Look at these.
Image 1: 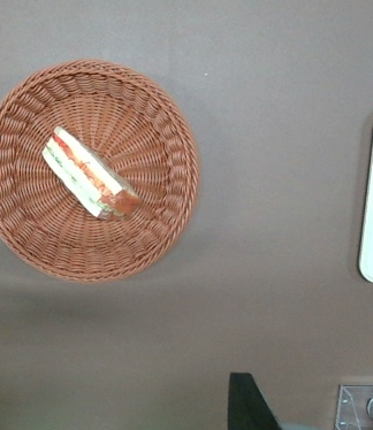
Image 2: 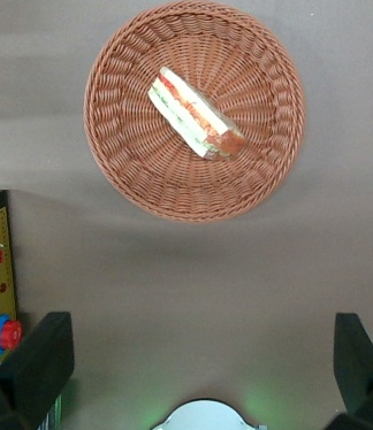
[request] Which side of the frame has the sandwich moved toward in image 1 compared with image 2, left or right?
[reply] left
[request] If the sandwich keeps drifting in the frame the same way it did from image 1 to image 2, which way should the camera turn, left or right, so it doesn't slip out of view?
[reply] right
